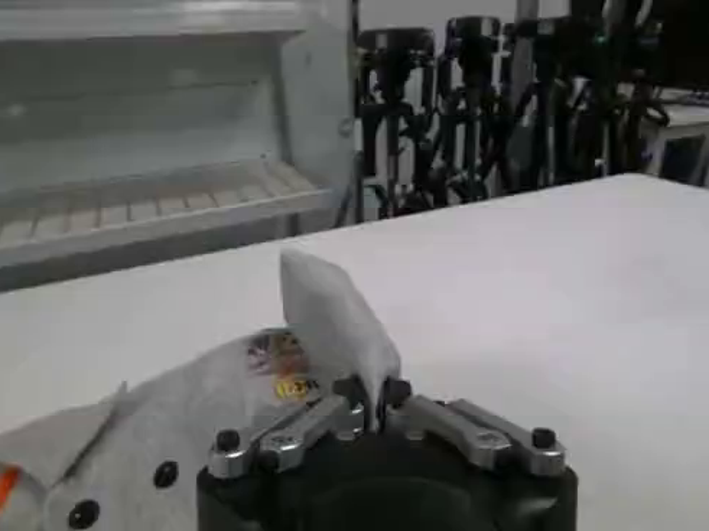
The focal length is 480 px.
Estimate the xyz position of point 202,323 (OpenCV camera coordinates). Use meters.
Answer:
(-0.146, 0.056, 0.455)

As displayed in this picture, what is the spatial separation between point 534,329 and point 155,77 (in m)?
1.108

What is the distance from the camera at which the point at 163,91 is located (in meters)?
1.179

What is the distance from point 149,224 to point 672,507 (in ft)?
2.959

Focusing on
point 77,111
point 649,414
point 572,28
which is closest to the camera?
point 649,414

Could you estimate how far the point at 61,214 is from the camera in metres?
0.987

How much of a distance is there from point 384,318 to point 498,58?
1.383 metres

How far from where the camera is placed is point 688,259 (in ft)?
1.844

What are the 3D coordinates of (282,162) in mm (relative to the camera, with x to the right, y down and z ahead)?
(-201, -286, 1323)

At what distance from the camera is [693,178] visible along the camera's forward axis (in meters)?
2.315

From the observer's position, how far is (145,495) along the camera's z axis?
24.7cm

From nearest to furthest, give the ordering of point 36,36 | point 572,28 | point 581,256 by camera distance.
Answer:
point 581,256 < point 36,36 < point 572,28

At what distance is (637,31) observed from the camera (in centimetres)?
143.3

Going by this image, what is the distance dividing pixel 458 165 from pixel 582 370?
108.1 cm

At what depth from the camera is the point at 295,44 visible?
1.114 metres

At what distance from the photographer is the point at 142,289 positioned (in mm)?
524

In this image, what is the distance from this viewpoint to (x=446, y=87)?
122.6 cm

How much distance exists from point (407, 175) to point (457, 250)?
67.7 cm

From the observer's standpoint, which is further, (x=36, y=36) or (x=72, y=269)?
(x=72, y=269)

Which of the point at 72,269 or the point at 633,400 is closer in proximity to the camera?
the point at 633,400

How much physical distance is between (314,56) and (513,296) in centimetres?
75.2

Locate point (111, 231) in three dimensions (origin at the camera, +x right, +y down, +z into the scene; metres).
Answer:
(-0.466, -0.065, 0.899)

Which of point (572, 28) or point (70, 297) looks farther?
point (572, 28)
